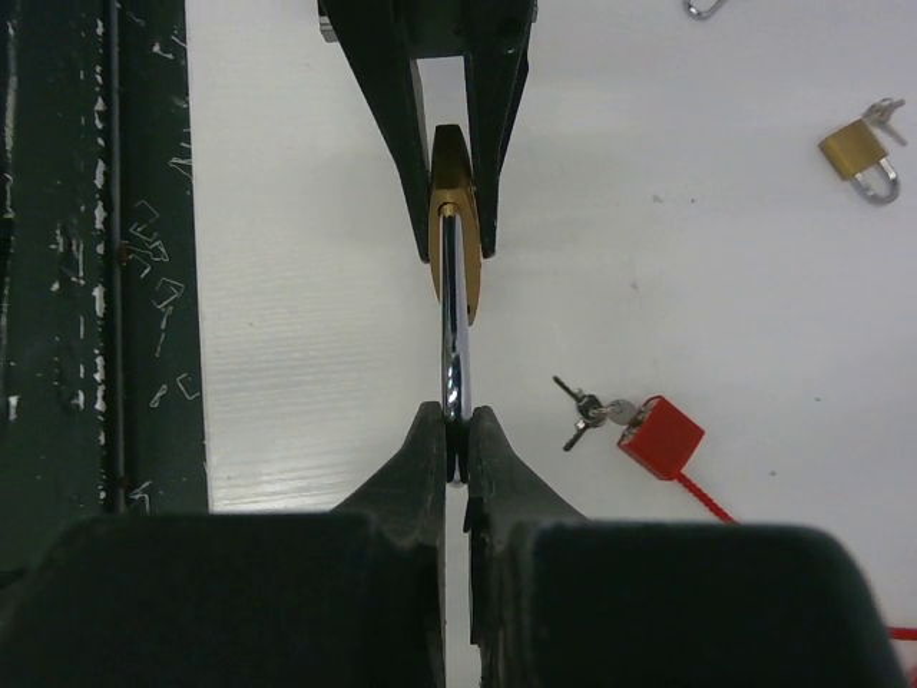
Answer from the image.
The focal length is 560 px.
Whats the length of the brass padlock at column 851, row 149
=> About 2.3 inches, I think.
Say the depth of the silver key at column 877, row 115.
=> Approximately 15.5 inches.
